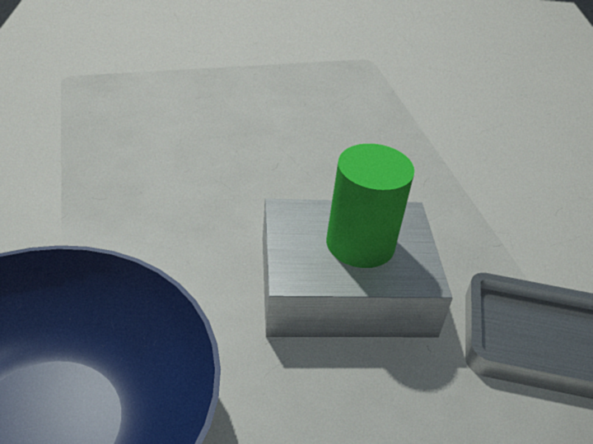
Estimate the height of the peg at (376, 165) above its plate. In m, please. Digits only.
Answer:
0.064
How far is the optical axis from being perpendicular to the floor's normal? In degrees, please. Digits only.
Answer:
42
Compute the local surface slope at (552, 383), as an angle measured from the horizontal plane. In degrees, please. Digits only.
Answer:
90
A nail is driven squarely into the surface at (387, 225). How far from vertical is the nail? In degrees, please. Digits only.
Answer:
90
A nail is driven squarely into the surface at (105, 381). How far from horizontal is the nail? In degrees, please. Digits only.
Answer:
89
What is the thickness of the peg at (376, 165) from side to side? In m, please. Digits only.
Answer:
0.045
